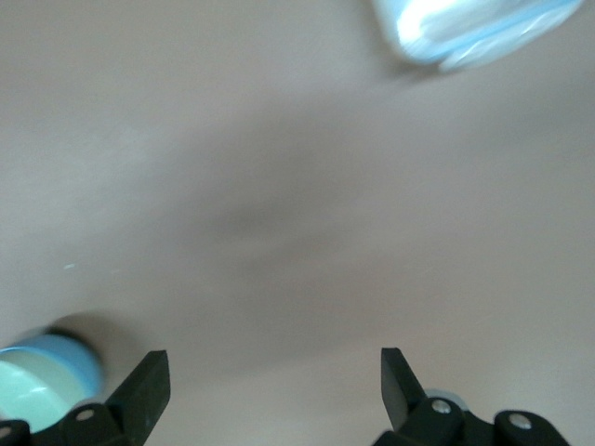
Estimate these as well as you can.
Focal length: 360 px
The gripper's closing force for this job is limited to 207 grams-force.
**Question:** The point @ (26,395) to the surface at (259,111), how far? [inches]
**Answer:** 16 in.

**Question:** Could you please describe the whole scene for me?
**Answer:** The view looks down on a plain, greyish-beige surface with soft shadows across it. Two black gripper fingers come in from the bottom edge, and a rounded blue and pale green object sits at the lower left, partly hidden by one of them. At the top right, a shiny, clear-looking light blue object is partly cut off by the edge of the picture.

**Question:** Is the surface at (259,111) further away from the camera than the surface at (257,358)? (Y/N)
**Answer:** N.

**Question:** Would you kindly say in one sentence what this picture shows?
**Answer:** It shows a black two-fingered gripper over a mostly bare greyish surface, with a rounded blue and pale green object at the lower left and a shiny light blue object at the top right.

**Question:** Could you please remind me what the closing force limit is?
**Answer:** 207 grams-force

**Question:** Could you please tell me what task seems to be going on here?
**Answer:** Possibly picking up or moving objects

